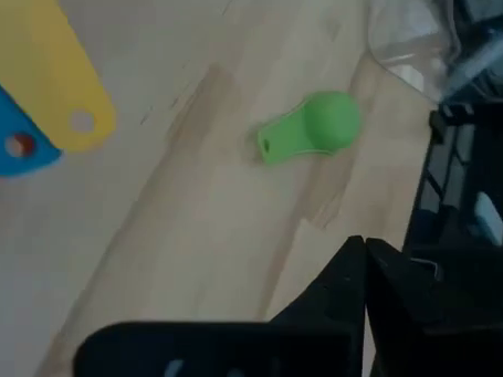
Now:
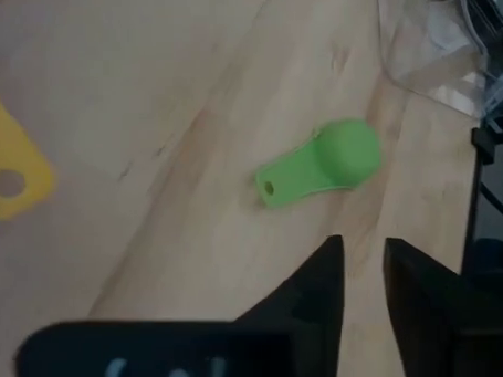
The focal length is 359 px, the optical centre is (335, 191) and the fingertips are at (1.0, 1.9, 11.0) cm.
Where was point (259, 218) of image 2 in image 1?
[255, 172]
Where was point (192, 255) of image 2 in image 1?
[200, 201]
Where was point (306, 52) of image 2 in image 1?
[304, 23]
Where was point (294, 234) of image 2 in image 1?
[282, 189]
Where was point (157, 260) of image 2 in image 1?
[170, 203]
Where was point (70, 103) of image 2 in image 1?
[102, 50]
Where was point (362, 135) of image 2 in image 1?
[347, 108]
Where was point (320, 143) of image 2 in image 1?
[309, 110]
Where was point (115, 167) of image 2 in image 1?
[136, 113]
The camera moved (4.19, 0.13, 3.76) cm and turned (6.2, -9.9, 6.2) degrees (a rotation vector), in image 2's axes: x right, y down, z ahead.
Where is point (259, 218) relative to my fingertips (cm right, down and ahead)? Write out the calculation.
Match in image 1: (255, 172)
Lens distortion: small
With the camera's turn undone = (255, 172) rotated by (-6.2, 9.9, -6.2) degrees = (319, 216)
Disparity in x = 319 - 259 = 60 px
Pixels from centre = 319 - 335 = -16 px
Depth = (focal length × move right - pixels from centre × move ahead) / disparity = (359 × 4.19 - (-16) × 3.76) / 60 = (1504.21 - (-60.16)) / 60 = 1564.37 / 60 = 26.1 cm
Right of the camera = (x - centre x) × depth / focal length = (259 - 335) × 26.1 / 359 = -5.5 cm
Down from the camera = (y - centre y) × depth / focal length = (218 - 191) × 26.1 / 359 = 2.0 cm
From the fingertips = (right, down, depth) - fingertips = (-5.5, 2.0, 26.1) - (1.0, 1.9, 11.0) = (-6.5, 0.1, 15.1) cm
Is that point where the fingertips would close? no
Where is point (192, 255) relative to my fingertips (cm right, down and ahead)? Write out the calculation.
Match in image 1: (200, 201)
Lens distortion: small
With the camera's turn undone = (200, 201) rotated by (-6.2, 9.9, -6.2) degrees = (270, 250)
Disparity in x = 270 - 192 = 78 px
Pixels from centre = 270 - 335 = -65 px
Depth = (focal length × move right - pixels from centre × move ahead) / disparity = (359 × 4.19 - (-65) × 3.76) / 78 = (1504.21 - (-244.4)) / 78 = 1748.61 / 78 = 22.4 cm
Right of the camera = (x - centre x) × depth / focal length = (192 - 335) × 22.4 / 359 = -8.9 cm
Down from the camera = (y - centre y) × depth / focal length = (255 - 191) × 22.4 / 359 = 4.0 cm
From the fingertips = (right, down, depth) - fingertips = (-8.9, 4.0, 22.4) - (1.0, 1.9, 11.0) = (-9.9, 2.1, 11.4) cm
Is that point where the fingertips would close? no
